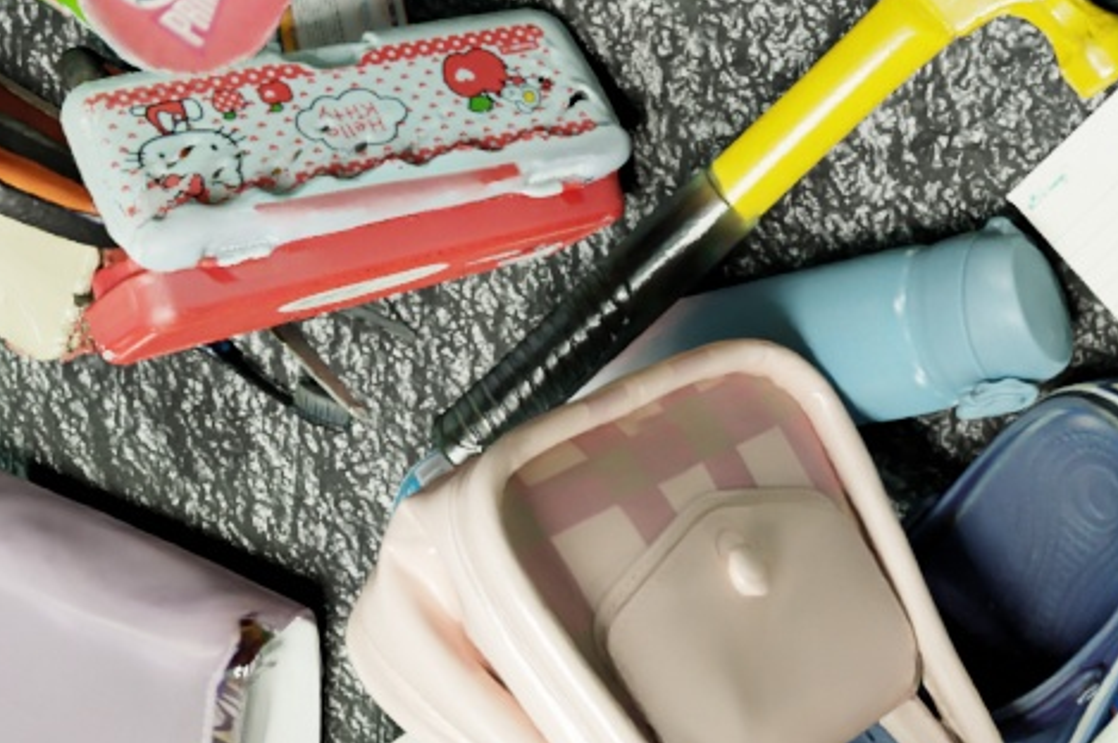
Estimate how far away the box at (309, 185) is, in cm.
80.4
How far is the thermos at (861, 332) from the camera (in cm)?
83.2
